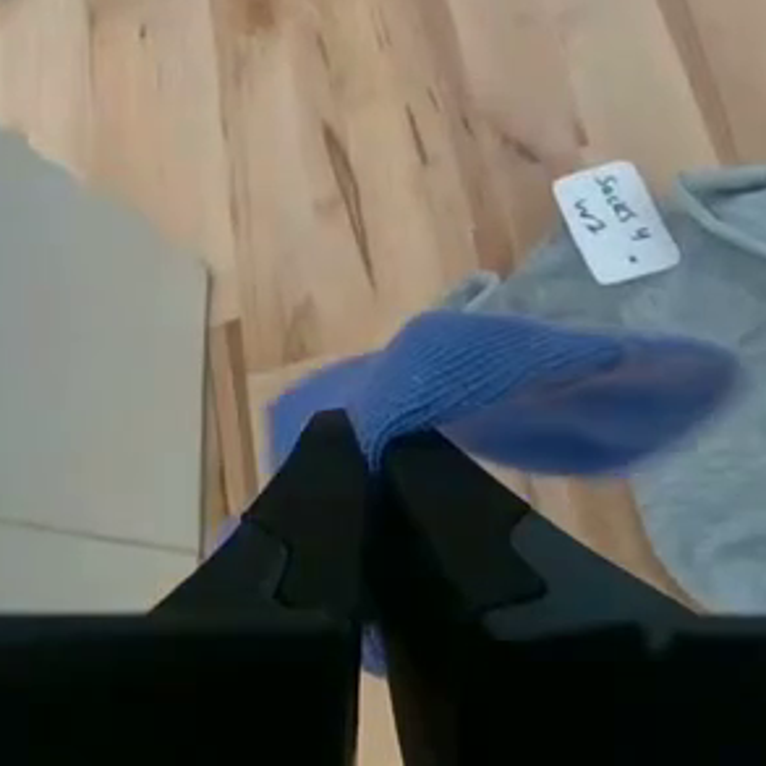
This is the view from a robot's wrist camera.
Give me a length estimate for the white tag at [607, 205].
0.049 meters
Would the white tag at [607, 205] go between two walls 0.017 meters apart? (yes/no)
No
